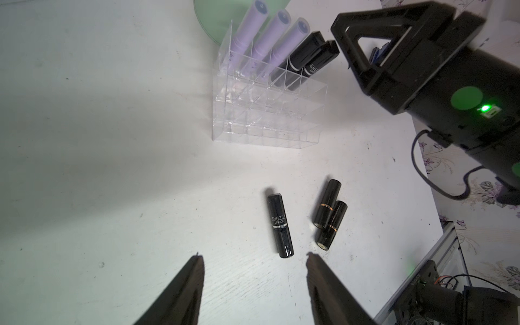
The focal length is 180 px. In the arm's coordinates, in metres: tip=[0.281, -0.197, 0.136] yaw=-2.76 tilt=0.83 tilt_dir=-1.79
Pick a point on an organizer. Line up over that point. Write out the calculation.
Organizer: at (267, 118)
Spot straight below the gripper: (197, 228)
Gap right in the picture ≈ 0.091 m
Gap up in the picture ≈ 0.137 m
Picture right, in the arm's axes = (cos(yaw), sin(yaw)) = (cos(-2.76), sin(-2.76)) = (-0.928, -0.372)
Picture up, in the arm's axes = (-sin(yaw), cos(yaw)) = (0.372, -0.928)
Move = gap right × picture right + gap up × picture up = 0.091 × (-0.928, -0.372) + 0.137 × (0.372, -0.928) = (-0.033, -0.161) m
New position = tip + move = (0.281, -0.197) + (-0.033, -0.161) = (0.248, -0.358) m
Distance to move = √((-0.033)² + (-0.161)²) = 0.164 m
Lined up before moving (within 0.02 m)? 0.164 ≥ 0.02, so no
